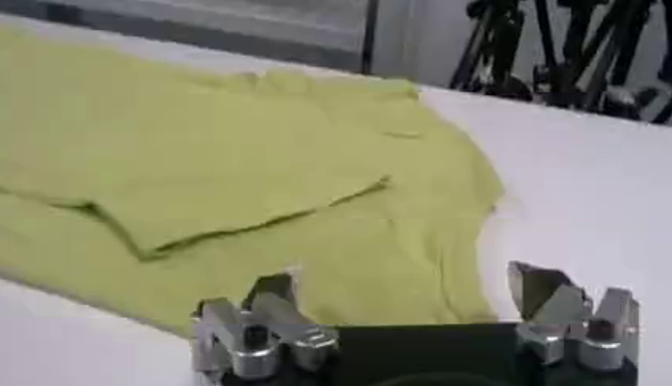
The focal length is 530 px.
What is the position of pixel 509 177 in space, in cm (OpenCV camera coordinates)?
(13.2, -1.2, 38.8)

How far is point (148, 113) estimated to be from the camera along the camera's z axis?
431mm

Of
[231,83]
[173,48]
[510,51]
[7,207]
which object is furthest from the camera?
[510,51]

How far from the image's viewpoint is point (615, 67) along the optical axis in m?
1.059

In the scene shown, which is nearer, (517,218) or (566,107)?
(517,218)

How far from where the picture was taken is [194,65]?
1.810 ft

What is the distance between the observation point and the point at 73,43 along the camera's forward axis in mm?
574

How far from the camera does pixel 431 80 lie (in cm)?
147.8

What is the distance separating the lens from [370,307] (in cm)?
25.5

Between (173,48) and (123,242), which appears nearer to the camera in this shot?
(123,242)

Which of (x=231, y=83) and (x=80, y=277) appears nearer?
(x=80, y=277)

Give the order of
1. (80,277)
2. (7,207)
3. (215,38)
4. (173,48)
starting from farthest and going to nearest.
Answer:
(215,38)
(173,48)
(7,207)
(80,277)

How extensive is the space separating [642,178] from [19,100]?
499 mm

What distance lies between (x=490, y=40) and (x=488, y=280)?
0.812 metres

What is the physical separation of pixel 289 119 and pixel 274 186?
11.3 centimetres

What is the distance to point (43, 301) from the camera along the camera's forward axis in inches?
9.88

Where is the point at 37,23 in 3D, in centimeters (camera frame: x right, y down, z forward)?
(-34.2, -19.7, 63.8)

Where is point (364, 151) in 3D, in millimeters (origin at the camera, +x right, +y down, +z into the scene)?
(23, -32, 401)

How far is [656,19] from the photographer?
104.6 cm

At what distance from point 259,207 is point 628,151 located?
33.9 cm

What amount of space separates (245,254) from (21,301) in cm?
9.9

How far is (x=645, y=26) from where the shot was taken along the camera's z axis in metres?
1.036

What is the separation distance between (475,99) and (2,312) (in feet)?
1.439
